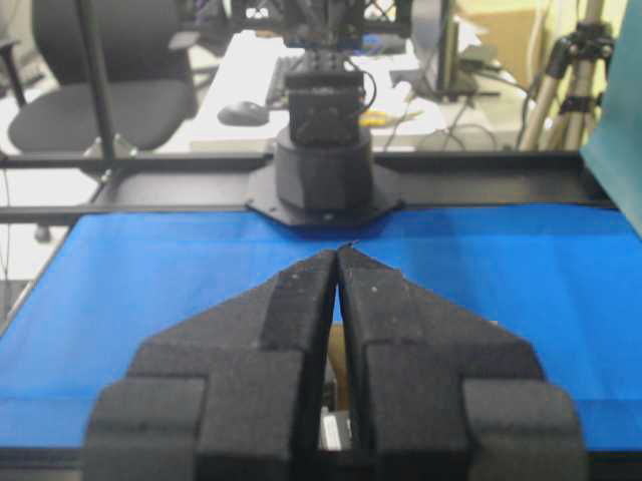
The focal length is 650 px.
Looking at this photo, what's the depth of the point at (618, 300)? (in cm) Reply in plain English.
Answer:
About 58.8cm from the camera.
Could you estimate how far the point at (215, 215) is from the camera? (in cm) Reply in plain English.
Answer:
Looks like 75.2cm.
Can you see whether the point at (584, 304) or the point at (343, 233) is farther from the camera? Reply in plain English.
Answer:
It would be the point at (343, 233).
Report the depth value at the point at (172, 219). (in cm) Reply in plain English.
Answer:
Somewhere near 74.5cm.
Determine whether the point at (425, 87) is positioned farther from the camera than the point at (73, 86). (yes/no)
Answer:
No
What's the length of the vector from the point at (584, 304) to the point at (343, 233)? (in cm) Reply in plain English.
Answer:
roughly 25.4cm
